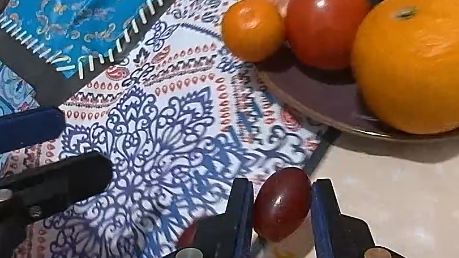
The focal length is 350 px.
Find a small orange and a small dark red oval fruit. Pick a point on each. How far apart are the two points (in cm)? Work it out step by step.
Small orange: at (253, 29), depth ≈ 17.0 cm
Small dark red oval fruit: at (281, 204), depth ≈ 11.1 cm
Offset across the image ≈ 7.1 cm
Depth offset = 17.0 − 11.1 = 5.9 cm
Total distance = √(offset across the image² + depth offset²) = √(7.1² + 5.9²) = 9.2 cm
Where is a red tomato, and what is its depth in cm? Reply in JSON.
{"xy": [326, 24], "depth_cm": 16.5}
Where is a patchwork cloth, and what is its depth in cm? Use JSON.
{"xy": [153, 128], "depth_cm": 19.8}
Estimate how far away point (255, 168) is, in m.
0.17
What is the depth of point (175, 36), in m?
0.23
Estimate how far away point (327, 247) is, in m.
0.08
